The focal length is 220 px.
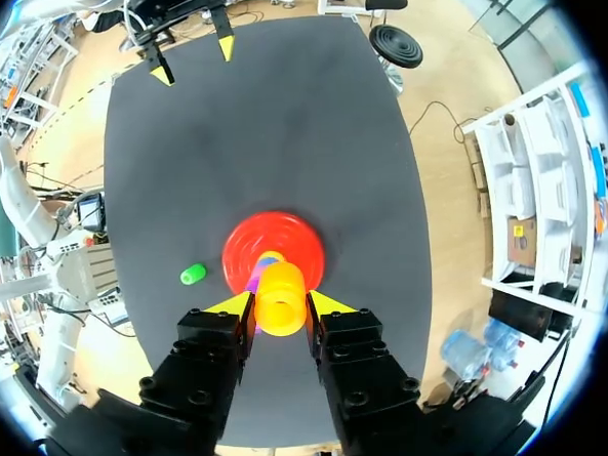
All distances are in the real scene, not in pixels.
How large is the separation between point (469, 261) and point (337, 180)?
1386 mm

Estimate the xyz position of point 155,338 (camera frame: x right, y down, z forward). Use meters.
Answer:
(-0.333, 0.263, 0.363)

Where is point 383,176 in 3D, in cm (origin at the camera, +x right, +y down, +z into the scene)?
(14.6, -9.1, 36.8)

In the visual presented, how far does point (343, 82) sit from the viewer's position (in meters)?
0.356

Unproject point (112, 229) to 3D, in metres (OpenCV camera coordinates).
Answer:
(-0.431, 0.010, 0.349)

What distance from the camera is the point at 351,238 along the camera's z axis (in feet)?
1.219

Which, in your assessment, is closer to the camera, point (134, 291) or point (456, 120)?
point (134, 291)

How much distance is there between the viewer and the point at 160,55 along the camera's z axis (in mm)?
178

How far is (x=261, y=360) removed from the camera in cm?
37.4

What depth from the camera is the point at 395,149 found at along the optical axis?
366 millimetres

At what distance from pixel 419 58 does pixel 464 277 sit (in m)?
1.381

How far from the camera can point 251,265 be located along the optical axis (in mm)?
342

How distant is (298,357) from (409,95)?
58.83 inches

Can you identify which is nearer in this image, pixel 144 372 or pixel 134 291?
pixel 134 291

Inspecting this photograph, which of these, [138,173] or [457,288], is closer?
[138,173]

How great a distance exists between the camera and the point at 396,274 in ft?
1.242

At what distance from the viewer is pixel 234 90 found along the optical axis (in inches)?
13.69

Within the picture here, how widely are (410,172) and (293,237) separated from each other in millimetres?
251

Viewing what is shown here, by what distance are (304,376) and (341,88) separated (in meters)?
0.589

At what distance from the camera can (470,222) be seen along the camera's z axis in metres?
1.149

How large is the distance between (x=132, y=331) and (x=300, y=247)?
1609 mm
